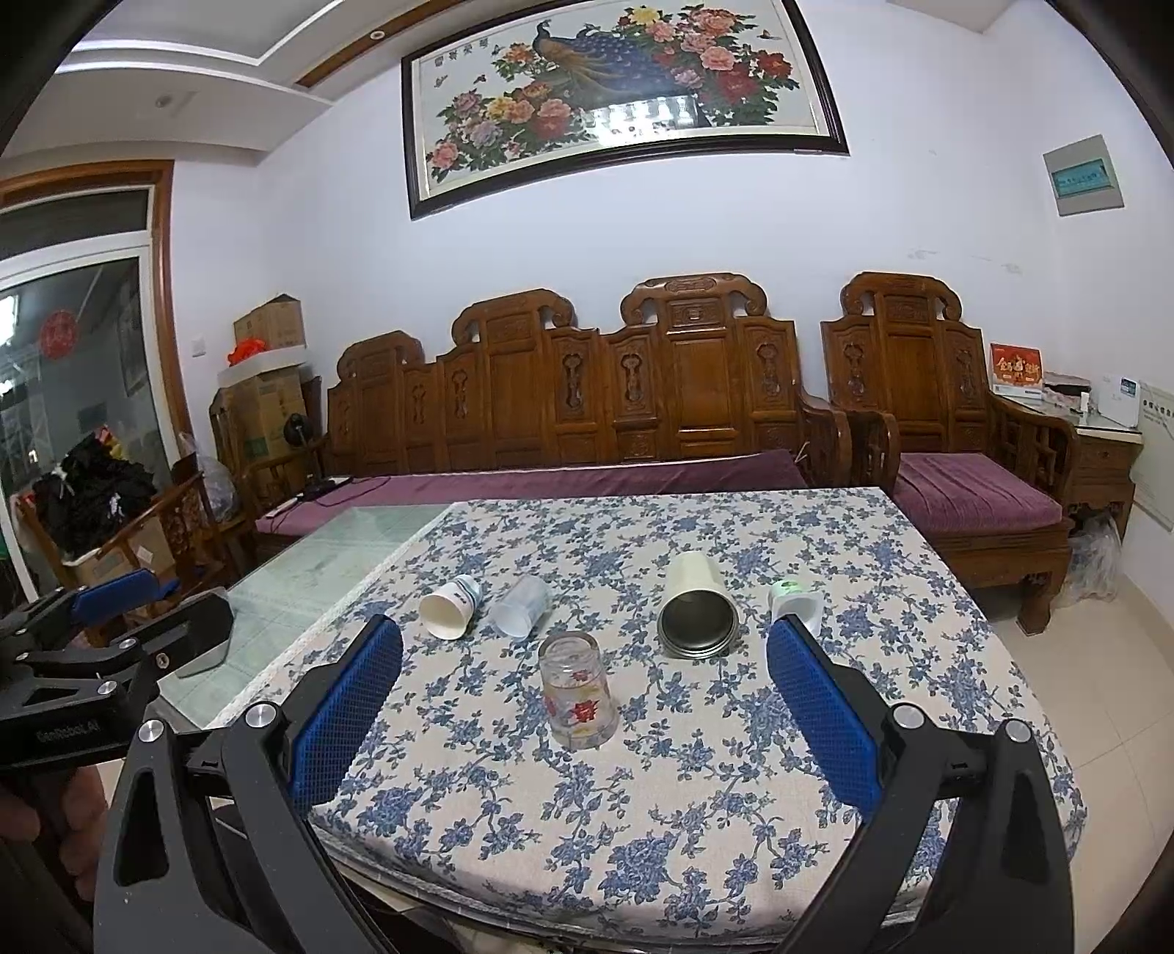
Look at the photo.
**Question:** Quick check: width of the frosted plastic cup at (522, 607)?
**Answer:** 5.7 centimeters

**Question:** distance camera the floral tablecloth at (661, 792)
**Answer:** 32.3 centimeters

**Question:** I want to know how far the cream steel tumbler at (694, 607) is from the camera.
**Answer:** 49.6 centimeters

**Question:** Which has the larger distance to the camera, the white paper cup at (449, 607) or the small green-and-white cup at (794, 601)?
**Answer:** the white paper cup

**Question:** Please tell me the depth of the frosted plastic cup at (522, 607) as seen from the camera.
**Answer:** 55.8 centimeters

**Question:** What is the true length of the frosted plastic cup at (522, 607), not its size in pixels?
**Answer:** 9.0 centimeters

